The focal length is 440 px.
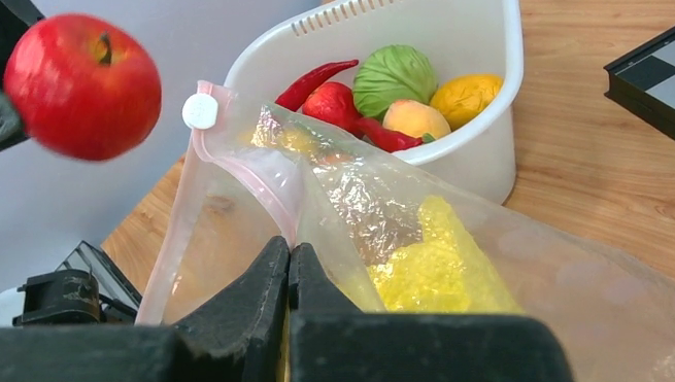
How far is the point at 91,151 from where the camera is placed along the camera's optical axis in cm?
22.0

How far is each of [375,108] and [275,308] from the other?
455 mm

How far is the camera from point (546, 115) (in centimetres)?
49.8

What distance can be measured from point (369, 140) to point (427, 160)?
0.187 metres

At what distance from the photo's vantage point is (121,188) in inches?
30.65

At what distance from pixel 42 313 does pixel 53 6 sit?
47.1cm

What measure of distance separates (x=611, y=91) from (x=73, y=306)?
0.597 meters

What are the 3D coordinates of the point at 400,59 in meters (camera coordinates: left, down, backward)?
(-0.071, -0.151, -0.514)

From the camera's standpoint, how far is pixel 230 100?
188 millimetres

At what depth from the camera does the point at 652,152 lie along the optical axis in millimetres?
420

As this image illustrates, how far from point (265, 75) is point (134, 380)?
593mm

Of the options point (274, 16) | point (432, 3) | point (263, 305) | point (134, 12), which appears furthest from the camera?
point (274, 16)

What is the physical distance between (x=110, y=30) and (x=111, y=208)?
63.5 cm

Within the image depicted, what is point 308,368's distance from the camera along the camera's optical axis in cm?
3.2

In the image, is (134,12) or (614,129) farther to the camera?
(134,12)

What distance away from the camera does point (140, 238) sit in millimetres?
693

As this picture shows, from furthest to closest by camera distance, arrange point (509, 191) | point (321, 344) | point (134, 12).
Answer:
point (134, 12)
point (509, 191)
point (321, 344)

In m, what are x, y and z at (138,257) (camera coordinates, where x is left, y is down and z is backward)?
(0.308, 0.104, -0.664)

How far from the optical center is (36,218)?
0.694 metres

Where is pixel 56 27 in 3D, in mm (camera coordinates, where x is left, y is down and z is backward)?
(138, -80, -207)

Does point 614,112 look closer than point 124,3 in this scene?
Yes

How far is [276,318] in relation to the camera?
0.288 feet

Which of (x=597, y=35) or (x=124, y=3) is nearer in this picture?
(x=597, y=35)
